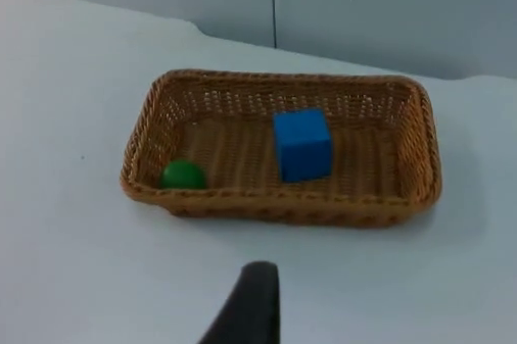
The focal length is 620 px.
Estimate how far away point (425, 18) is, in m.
0.757
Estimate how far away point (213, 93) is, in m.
0.688
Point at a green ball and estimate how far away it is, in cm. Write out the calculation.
Position in the image: (180, 175)
Endpoints: (161, 174), (204, 174)
Size in pixels = 204 - 161 = 43 px
Real size ≈ 4.0 cm
Distance = focal length · real size / size in pixels = 620 · 4.0 / 43 = 57.7 cm
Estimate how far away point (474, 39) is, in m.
0.750
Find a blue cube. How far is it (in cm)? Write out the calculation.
Position in the image: (302, 140)
Endpoints: (298, 111), (308, 179)
Size in pixels = √((308 - 298)² + (179 - 111)²) = 69 px
Real size ≈ 6.9 cm
Distance = focal length · real size / size in pixels = 620 · 6.9 / 69 = 62.0 cm
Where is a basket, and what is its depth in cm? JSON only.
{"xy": [207, 118], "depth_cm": 70.8}
